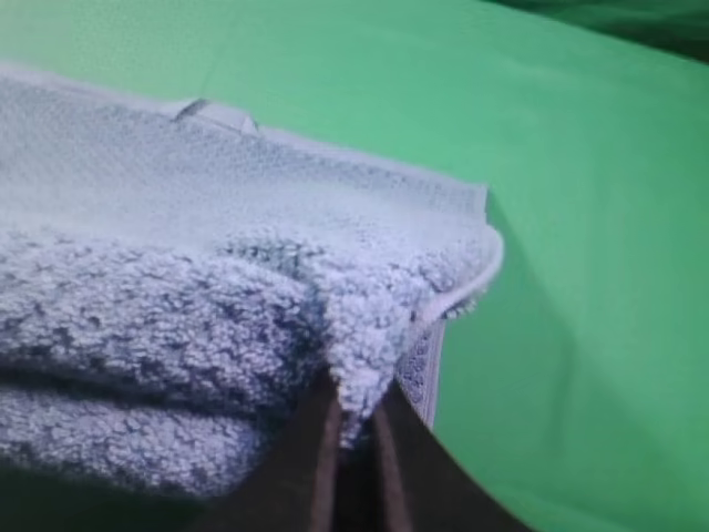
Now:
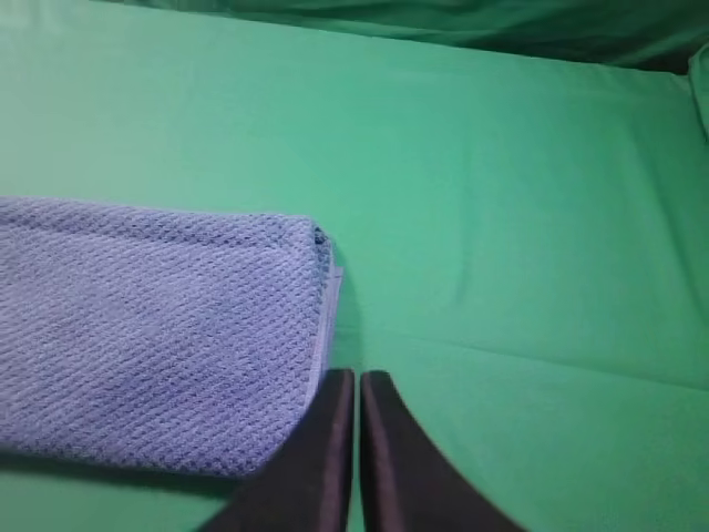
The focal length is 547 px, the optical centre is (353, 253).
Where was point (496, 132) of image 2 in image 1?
[642, 184]
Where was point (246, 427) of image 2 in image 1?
out of view
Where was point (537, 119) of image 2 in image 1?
[702, 170]
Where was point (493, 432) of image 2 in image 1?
out of view
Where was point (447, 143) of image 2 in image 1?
[569, 192]
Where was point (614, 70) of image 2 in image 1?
out of view
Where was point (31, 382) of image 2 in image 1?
out of view
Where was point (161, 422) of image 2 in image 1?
out of view
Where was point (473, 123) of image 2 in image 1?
[610, 164]
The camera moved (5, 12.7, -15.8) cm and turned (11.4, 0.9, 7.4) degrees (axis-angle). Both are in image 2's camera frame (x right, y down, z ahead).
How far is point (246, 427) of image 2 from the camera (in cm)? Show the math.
Same point in image 1: out of view, so can't triangulate
Estimated depth ≈ 39.1 cm
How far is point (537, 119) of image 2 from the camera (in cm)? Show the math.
Same point in image 1: (702, 170)
Lens distortion: small
With the camera's turn undone = (702, 170) rotated by (-11.4, -0.9, -7.4) degrees = (678, 237)
Parallax in x = 678 − 537 = 141 px
Pixels from centre = 678 − 353 = 325 px
Depth = (focal length × move right − pixels from centre × move ahead) ÷ parallax = (547 × 5 − 325 × (-15.8)) ÷ 141 = (2735 − (-5135)) ÷ 141 = 7870 ÷ 141 = 55.8 cm
